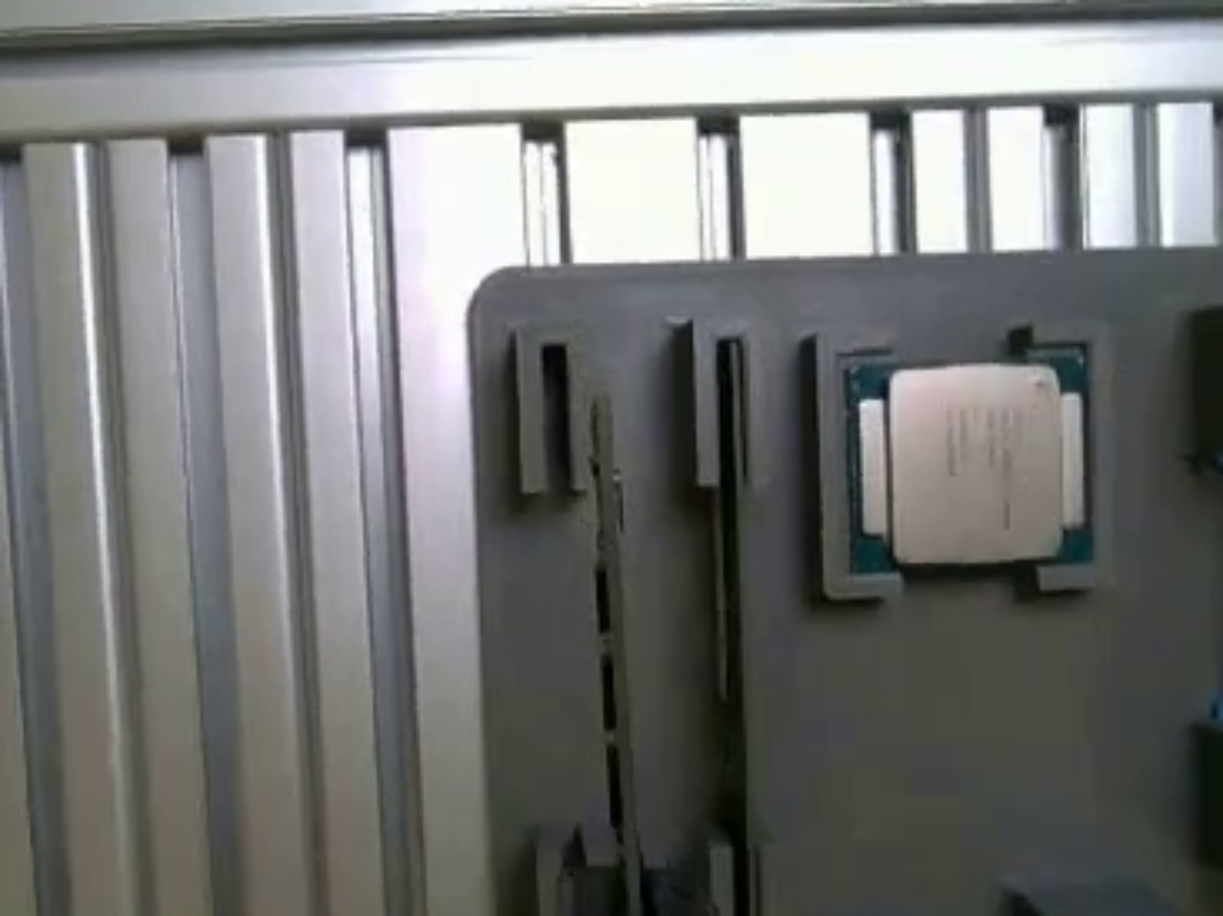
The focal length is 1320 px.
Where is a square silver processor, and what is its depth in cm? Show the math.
Position in the image: (974, 428)
Edges: (978, 364), (978, 561)
Size in the image = 561 - 364 = 197 px
True size ≈ 4.2 cm
Distance = focal length · true size / size in the image = 1320 · 4.2 / 197 = 28.1 cm
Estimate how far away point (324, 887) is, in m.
0.299
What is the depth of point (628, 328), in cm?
29.1
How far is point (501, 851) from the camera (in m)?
0.297
